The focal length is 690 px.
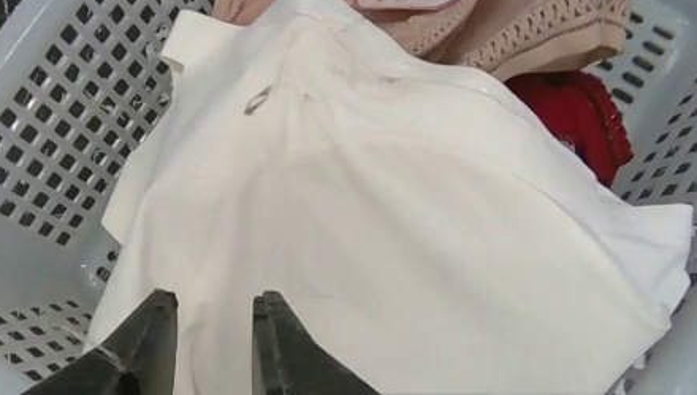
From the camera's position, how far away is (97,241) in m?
0.33

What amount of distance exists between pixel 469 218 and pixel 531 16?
0.07 metres

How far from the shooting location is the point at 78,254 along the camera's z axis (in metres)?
0.32

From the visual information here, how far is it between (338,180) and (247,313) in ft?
0.17

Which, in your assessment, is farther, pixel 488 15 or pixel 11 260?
pixel 11 260

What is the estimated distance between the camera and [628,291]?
0.21m

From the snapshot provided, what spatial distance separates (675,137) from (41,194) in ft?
0.90

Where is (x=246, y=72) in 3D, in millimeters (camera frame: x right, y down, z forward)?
(-33, -39, 216)

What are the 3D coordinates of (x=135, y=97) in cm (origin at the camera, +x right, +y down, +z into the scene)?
(-10.1, -4.7, 31.7)

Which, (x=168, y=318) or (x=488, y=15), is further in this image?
(x=488, y=15)

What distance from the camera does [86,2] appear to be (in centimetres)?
26.4

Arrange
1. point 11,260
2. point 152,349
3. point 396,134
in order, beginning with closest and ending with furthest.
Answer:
point 152,349
point 396,134
point 11,260

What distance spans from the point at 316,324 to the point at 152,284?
54 millimetres

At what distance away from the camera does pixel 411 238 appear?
210 millimetres

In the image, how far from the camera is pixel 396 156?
0.21 m

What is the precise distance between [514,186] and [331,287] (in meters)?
0.06

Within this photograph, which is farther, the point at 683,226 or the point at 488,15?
the point at 488,15

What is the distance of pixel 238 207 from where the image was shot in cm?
21.0

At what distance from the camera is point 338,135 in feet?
0.68

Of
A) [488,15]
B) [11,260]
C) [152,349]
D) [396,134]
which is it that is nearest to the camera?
[152,349]

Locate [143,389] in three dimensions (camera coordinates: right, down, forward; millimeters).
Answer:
(-33, 31, 106)

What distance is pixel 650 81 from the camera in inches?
13.66

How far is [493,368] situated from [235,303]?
3.21 inches
